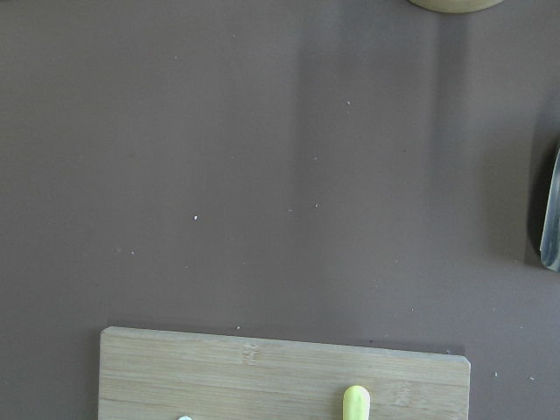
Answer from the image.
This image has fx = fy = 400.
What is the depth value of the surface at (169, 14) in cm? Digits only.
38.6

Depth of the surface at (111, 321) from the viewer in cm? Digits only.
39.3

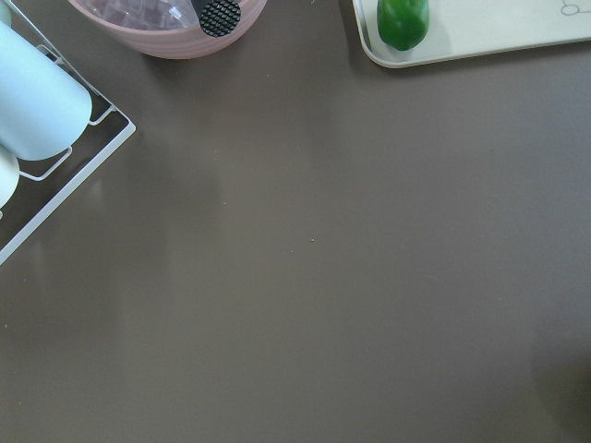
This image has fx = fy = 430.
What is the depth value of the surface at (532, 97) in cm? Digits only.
42.9

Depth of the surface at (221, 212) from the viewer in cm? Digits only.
40.7

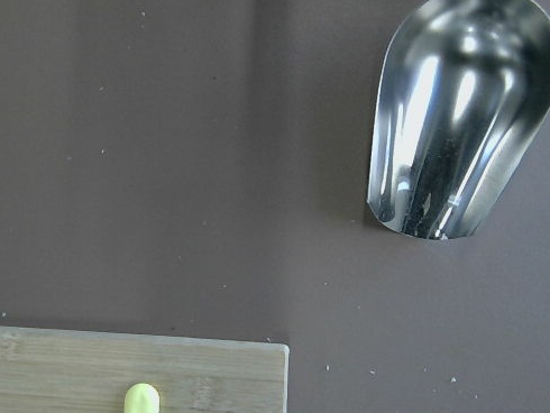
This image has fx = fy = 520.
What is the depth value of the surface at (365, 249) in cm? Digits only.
33.6

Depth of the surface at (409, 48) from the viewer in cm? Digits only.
30.0

